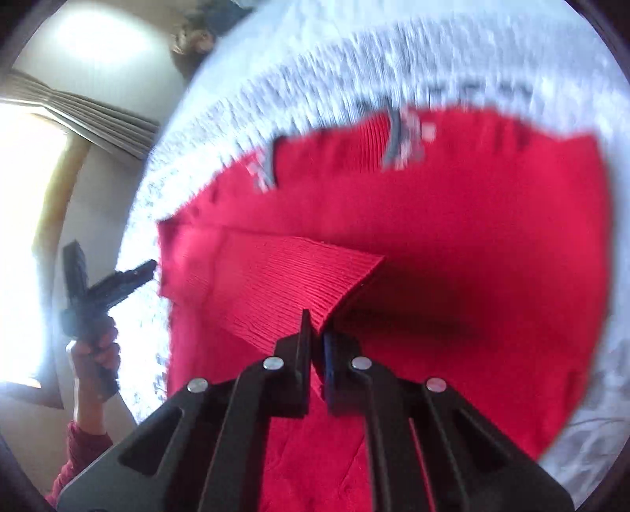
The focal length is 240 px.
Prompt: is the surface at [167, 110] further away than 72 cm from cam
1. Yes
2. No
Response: 1.

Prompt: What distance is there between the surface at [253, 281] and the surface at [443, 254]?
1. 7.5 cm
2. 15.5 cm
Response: 2.

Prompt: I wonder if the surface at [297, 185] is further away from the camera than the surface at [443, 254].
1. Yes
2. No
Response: 1.

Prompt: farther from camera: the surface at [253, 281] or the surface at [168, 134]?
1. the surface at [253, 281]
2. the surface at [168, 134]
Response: 2.

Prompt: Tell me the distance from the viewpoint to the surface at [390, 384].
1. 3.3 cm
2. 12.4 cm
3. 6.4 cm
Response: 3.

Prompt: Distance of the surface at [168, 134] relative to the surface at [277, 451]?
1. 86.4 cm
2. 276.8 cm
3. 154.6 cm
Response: 1.

